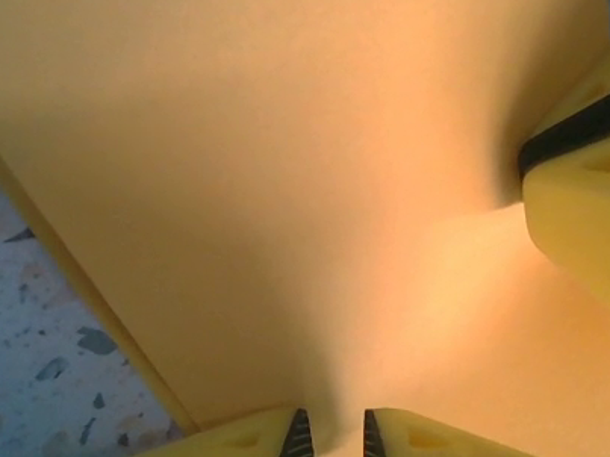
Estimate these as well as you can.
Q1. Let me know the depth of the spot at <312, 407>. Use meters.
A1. Roughly 0.092 meters from the viewpoint.

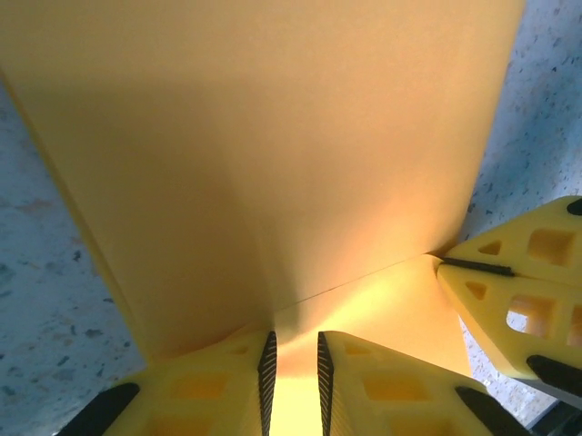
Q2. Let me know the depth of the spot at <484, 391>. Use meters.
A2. Roughly 0.061 meters from the viewpoint.

